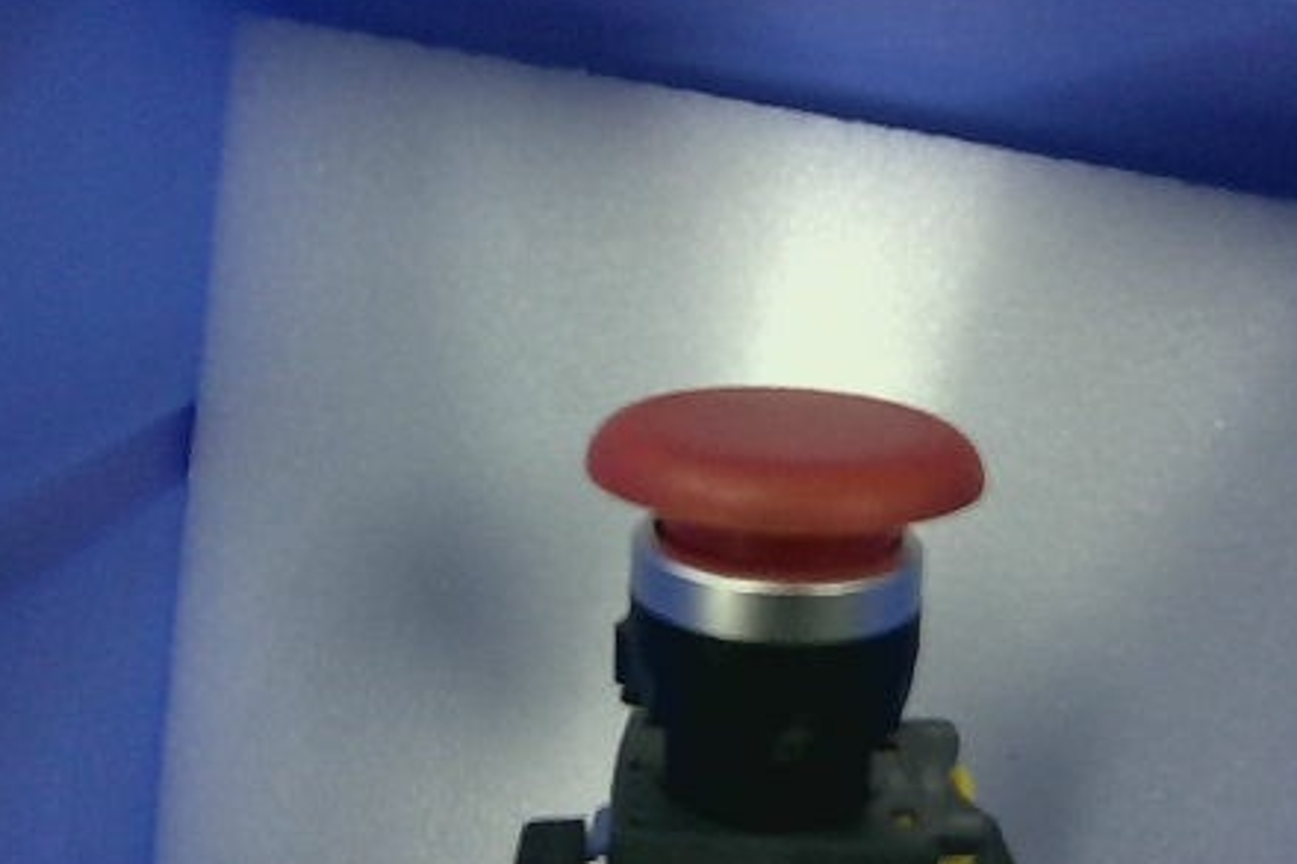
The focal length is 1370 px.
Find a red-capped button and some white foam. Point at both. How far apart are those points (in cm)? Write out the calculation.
Red-capped button: pixel (770, 482), depth ≈ 13.3 cm
White foam: pixel (1242, 408), depth ≈ 18.2 cm
Gap across the image ≈ 6.7 cm
Depth gap = 18.2 − 13.3 = 4.9 cm
Total distance = √(gap across the image² + depth gap²) = √(6.7² + 4.9²) = 8.3 cm
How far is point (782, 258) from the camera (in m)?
0.18
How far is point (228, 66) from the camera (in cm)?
17.3
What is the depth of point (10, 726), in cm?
15.0
